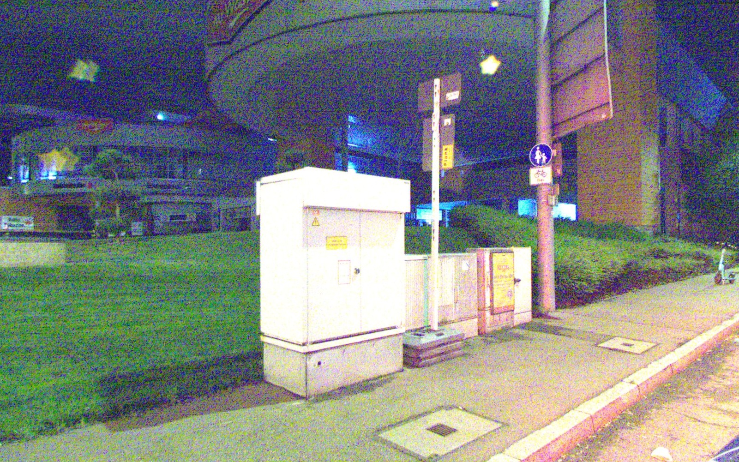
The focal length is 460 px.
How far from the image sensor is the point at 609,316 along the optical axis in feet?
25.8

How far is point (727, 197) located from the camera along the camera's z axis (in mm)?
29039

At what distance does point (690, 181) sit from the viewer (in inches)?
1452

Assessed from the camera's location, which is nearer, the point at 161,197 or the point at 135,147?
the point at 135,147

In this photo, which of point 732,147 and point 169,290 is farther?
point 732,147

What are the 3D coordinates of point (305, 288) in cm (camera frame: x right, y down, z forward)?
(-54, 46, 385)

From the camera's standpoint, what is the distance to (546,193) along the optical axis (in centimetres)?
5135

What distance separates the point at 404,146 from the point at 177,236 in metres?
40.1

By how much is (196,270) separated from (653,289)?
11.0 meters

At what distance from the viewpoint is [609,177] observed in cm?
2541

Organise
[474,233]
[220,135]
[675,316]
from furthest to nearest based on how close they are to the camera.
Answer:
1. [220,135]
2. [474,233]
3. [675,316]

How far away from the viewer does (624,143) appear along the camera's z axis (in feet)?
81.8

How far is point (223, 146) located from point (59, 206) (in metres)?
23.3

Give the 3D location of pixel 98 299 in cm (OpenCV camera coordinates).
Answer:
(-335, 82, 555)

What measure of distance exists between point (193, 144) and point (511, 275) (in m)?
48.1

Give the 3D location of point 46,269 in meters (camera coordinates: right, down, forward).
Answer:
(-4.46, 0.51, 6.18)

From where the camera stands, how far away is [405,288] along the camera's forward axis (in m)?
4.75

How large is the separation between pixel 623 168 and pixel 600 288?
16.7 m

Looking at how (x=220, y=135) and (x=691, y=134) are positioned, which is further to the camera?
(x=220, y=135)

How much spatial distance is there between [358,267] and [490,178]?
146 feet

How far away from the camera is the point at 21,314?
15.9 ft

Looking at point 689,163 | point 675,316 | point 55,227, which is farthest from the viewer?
point 55,227

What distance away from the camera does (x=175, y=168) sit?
58.6 m
